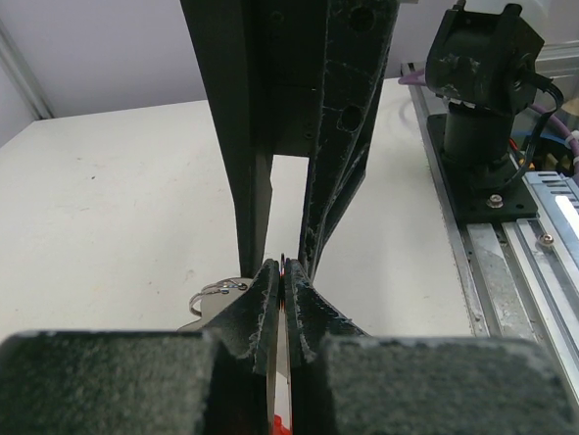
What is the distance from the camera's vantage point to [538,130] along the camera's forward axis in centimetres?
37.8

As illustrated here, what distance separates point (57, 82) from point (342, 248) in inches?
27.75

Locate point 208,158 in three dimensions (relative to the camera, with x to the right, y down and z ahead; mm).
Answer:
(-110, -80, 518)

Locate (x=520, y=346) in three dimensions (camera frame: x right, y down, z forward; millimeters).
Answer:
(21, 12, 34)

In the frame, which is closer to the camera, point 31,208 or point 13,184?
point 31,208

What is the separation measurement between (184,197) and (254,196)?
32.3 centimetres

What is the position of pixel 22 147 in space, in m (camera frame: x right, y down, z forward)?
(-0.465, -0.122, 0.655)

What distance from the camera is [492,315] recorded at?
281 millimetres

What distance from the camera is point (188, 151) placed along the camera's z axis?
54.1 cm

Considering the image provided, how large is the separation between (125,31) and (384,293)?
639 mm

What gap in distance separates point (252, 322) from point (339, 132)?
8.1cm

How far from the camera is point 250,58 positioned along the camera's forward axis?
5.32 inches

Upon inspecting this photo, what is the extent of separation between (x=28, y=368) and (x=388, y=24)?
0.406 feet

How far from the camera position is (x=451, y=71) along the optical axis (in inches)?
13.26

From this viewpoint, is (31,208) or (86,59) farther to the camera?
(86,59)

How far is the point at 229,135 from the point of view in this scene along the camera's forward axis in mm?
146

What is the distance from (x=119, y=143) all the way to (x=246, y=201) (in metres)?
0.52

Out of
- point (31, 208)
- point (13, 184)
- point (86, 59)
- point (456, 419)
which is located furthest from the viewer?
point (86, 59)

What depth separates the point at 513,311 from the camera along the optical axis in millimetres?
281

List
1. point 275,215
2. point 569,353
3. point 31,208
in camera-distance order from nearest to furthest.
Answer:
point 569,353 → point 275,215 → point 31,208

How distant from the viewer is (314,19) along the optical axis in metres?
0.13

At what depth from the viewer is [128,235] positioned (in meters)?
0.42

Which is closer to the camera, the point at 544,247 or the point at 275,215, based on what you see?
the point at 544,247
